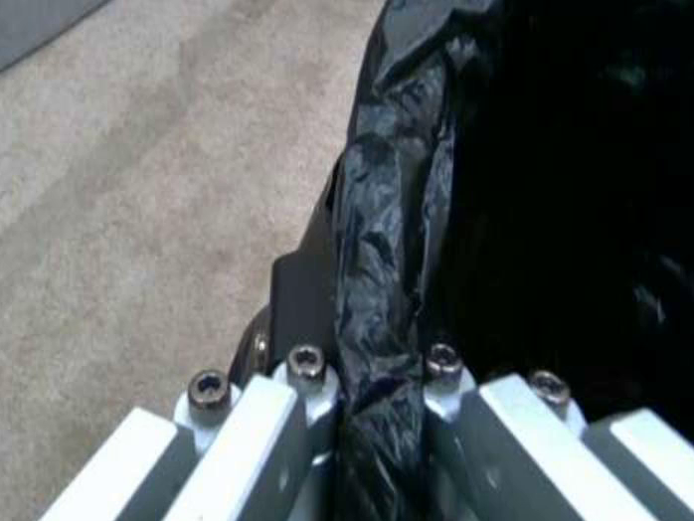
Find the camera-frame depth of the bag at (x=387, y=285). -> I'd estimate 0.103 m.
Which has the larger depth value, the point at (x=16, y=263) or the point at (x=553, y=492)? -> The point at (x=16, y=263), by depth.
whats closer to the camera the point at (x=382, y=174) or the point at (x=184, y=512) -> It looks like the point at (x=184, y=512) is nearer.
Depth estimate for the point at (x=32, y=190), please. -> It's about 0.433 m away.
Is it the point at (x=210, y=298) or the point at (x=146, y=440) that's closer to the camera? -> Closer: the point at (x=146, y=440)
